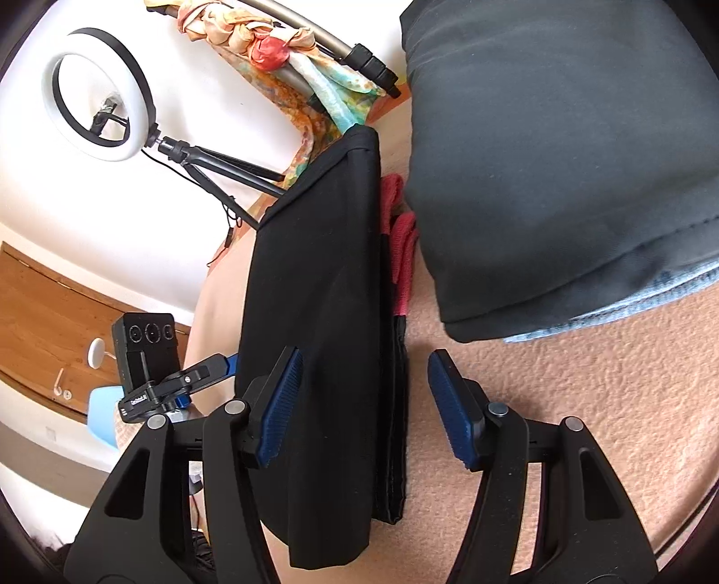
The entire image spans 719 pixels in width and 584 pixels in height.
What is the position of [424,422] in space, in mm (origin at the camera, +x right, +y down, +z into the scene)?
(29, 63, 113)

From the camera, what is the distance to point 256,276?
23.4 cm

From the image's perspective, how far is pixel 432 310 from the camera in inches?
5.21

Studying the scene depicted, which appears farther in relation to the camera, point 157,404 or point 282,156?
point 282,156

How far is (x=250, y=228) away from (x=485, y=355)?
1.467ft

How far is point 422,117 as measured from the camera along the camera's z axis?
7.8 centimetres

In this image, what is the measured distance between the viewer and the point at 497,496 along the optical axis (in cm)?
4.1

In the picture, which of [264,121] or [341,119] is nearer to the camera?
[341,119]

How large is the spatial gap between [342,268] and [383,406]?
7.3cm

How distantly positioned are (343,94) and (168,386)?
290mm

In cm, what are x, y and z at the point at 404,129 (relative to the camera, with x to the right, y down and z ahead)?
(3.6, -12.8, 20.5)

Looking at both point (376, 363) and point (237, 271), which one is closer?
point (376, 363)

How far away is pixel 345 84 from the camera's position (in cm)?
20.5

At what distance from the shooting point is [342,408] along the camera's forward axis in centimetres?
12.0

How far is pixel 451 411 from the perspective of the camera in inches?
3.20

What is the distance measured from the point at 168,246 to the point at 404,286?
92.5 cm

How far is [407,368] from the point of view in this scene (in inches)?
5.16

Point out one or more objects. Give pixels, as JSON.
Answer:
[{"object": "dark pillow", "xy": [562, 148]}]
